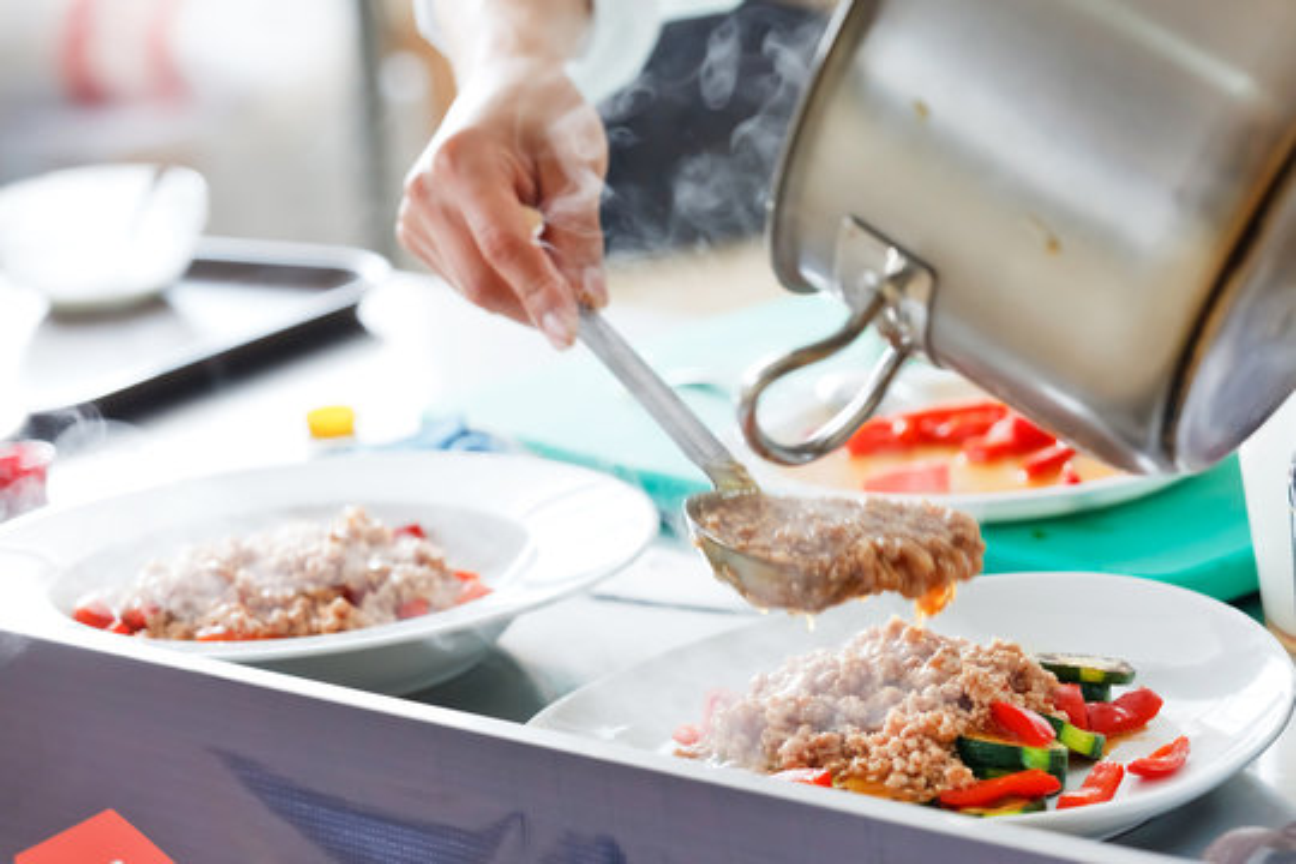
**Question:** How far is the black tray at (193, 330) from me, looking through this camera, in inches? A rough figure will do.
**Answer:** 60 in.

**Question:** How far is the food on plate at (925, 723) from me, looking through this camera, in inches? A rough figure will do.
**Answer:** 36 in.

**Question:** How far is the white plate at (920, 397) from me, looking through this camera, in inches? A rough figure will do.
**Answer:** 52 in.

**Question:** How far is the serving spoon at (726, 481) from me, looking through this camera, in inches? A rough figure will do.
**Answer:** 38 in.

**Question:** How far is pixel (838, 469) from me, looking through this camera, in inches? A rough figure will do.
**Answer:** 49 in.

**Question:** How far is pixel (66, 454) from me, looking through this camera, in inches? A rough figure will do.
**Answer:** 51 in.

